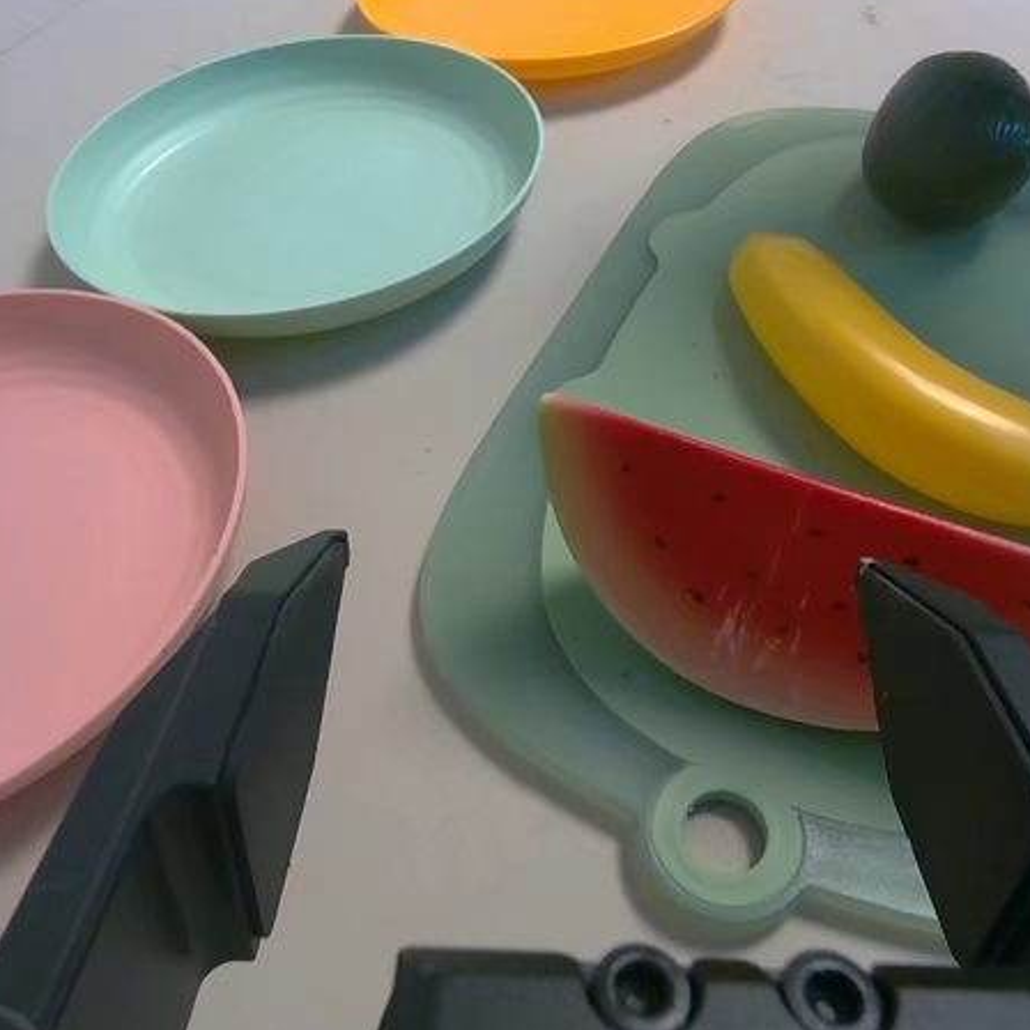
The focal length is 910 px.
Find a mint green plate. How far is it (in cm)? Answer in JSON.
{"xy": [300, 187], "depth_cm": 36.5}
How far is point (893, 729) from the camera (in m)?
0.113
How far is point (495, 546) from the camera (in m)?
0.248
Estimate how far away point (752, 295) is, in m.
0.279
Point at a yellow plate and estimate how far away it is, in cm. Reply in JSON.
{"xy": [550, 26], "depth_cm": 43.7}
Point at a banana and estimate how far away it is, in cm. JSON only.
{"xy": [1019, 463], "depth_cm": 22.5}
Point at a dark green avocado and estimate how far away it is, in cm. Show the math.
Position in the image: (952, 145)
Endpoints: (897, 84), (1011, 198)
Span in pixels = √((1011 - 897)² + (198 - 84)²) = 161 px
Actual span ≈ 5.6 cm
Distance = focal length · actual span / span in pixels = 910 · 5.6 / 161 = 31.7 cm
